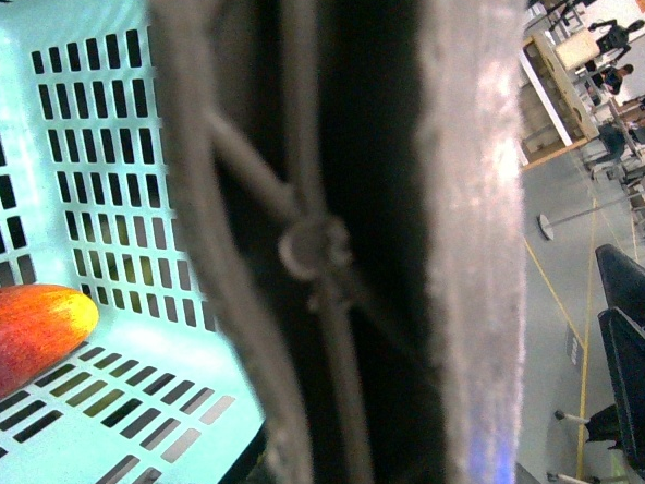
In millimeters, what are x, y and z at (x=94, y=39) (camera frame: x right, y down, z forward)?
(-137, -122, 261)

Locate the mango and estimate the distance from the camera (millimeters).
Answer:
[17,323], 246 millimeters

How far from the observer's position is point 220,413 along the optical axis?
0.808 feet

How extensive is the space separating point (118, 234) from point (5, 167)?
0.292ft

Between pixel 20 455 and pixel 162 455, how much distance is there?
0.077 m

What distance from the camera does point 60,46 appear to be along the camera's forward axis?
269mm

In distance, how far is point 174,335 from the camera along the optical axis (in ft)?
0.994

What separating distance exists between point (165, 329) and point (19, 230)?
0.123 meters

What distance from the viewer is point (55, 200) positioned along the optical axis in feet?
1.019

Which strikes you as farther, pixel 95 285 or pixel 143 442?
pixel 95 285

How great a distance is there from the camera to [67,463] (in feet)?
0.727

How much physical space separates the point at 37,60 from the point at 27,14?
2.6 cm

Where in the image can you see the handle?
[471, 256]

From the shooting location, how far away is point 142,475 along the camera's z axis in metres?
0.214

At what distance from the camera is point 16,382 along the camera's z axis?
0.810 feet

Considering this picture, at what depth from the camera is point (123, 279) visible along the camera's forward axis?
1.014 feet

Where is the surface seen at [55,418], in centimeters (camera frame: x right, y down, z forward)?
(-15.8, 10.4, 25.1)
